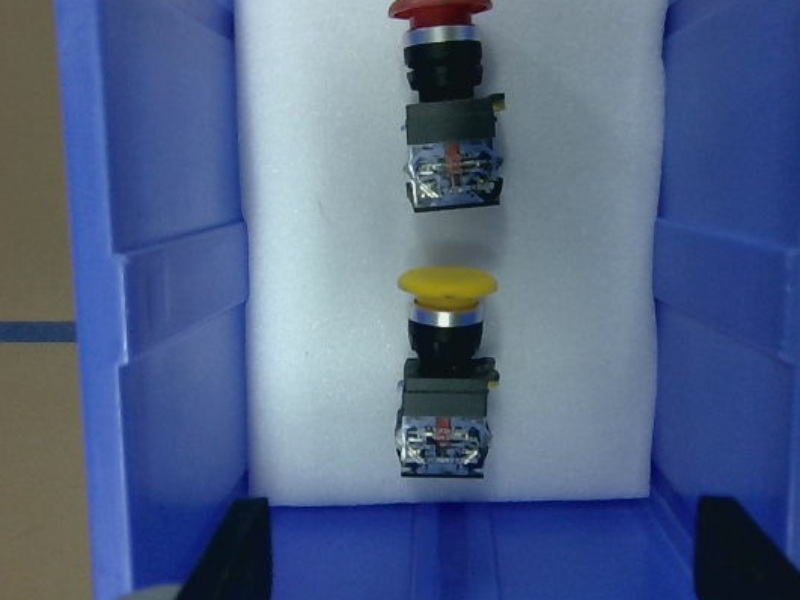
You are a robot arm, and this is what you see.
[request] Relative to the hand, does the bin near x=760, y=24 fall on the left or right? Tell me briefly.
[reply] Right!
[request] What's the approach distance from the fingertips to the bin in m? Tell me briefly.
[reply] 0.058 meters more.
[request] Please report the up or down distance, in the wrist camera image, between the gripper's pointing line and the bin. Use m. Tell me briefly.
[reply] Approximately 0.120 meters up.
